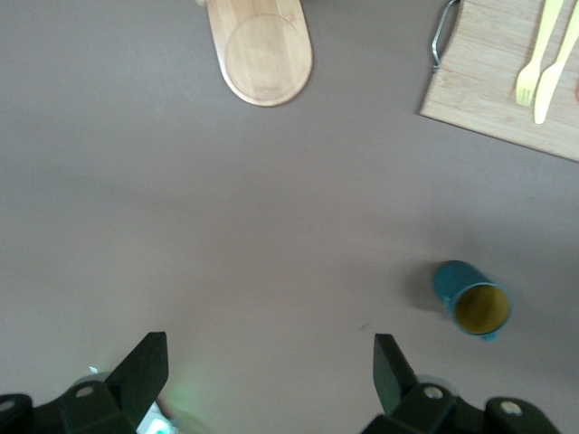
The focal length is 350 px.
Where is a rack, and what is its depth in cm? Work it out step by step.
Pixel: (261, 56)
Endpoints: (216, 53), (312, 53)
Apparent size = 312 − 216 = 96 px
True size ≈ 14.3 cm
Distance = focal length × true size ÷ apparent size = 350 × 14.3 ÷ 96 = 52.1 cm
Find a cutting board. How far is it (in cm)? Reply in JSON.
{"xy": [507, 86], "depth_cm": 49.4}
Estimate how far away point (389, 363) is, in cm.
12.3
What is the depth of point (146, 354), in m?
0.130
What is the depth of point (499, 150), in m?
0.529
